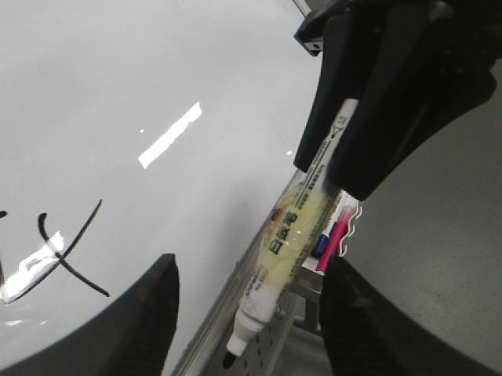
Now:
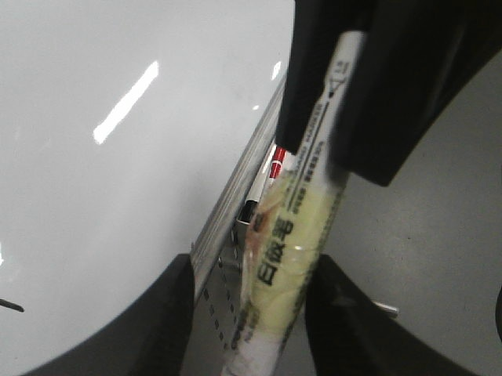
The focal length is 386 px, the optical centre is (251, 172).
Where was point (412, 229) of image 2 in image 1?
[443, 286]
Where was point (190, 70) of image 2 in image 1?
[246, 118]
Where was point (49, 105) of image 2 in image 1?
[141, 140]
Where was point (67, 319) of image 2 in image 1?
hidden
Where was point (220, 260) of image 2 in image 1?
hidden
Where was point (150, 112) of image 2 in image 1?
[213, 150]
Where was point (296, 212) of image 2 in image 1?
moved
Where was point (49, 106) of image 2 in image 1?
[141, 141]
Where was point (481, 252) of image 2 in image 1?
out of view
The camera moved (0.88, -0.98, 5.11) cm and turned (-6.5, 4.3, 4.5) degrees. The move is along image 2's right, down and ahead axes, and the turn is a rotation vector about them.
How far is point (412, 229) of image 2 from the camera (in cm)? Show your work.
In image 1: (443, 286)
Lens distortion: small
Corrected for the turn = (443, 286) rotated by (6.5, -4.3, -4.5) degrees = (410, 224)
Shift in y = 224 − 229 = -5 px, too small to triangulate
Depth by eye ≈ 128.6 cm
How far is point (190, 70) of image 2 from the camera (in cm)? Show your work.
In image 1: (246, 118)
Lens distortion: small
Corrected for the turn = (246, 118) rotated by (6.5, -4.3, -4.5) degrees = (210, 74)
Shift in x = 210 − 190 = 20 px
Pixels from centre = 210 − 251 = -41 px
Depth = (focal length × move right − pixels from centre × move ahead) ÷ shift = (386 × 0.88 − (-41) × 5.11) ÷ 20 = (339.68 − (-209.51)) ÷ 20 = 549.19 ÷ 20 = 27.5 cm
